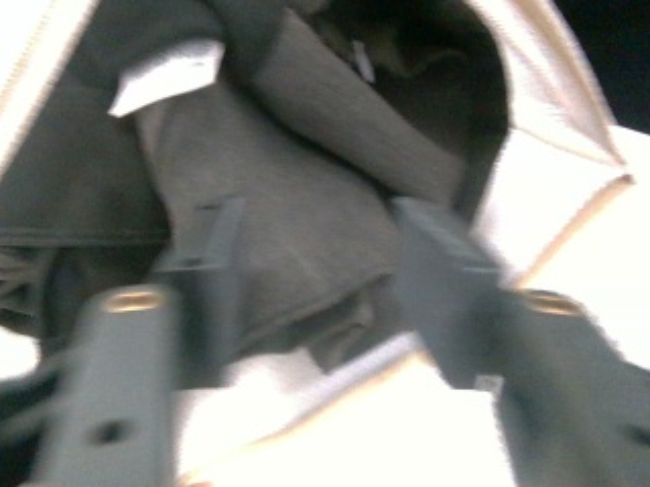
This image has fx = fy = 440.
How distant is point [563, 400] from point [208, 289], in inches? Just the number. 2.2
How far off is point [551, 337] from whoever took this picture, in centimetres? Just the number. 6.9
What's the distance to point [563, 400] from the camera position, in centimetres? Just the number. 5.8
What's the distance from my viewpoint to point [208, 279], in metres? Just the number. 0.078
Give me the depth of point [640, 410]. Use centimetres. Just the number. 5.6
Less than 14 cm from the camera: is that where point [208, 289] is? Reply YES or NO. YES.
